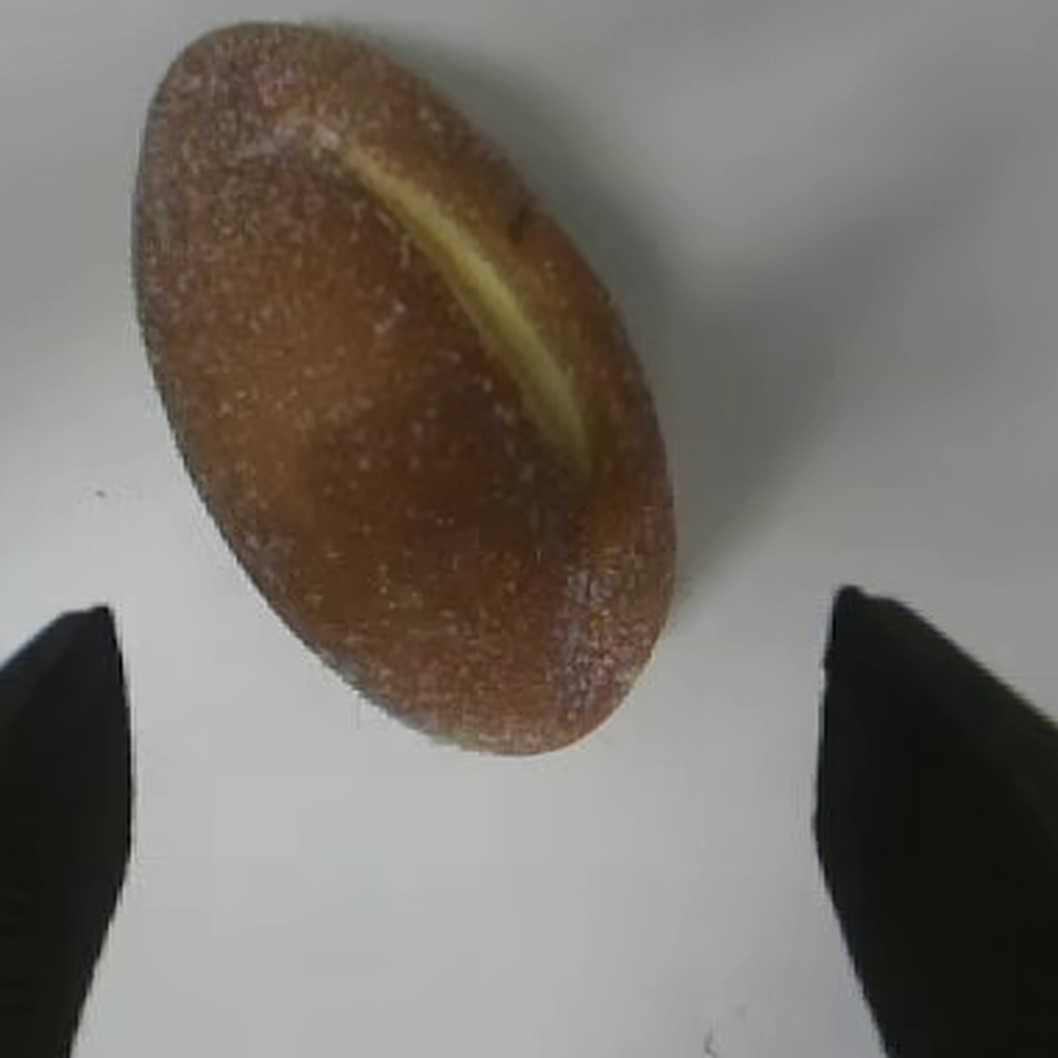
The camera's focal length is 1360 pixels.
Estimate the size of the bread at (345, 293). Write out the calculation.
True size ≈ 11.5 cm
Edges: (200, 39), (594, 727)
Apparent size = √((594 - 200)² + (727 - 39)²) = 793 px
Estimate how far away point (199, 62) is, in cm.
19.4
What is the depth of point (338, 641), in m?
0.180
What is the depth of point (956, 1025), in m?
0.093
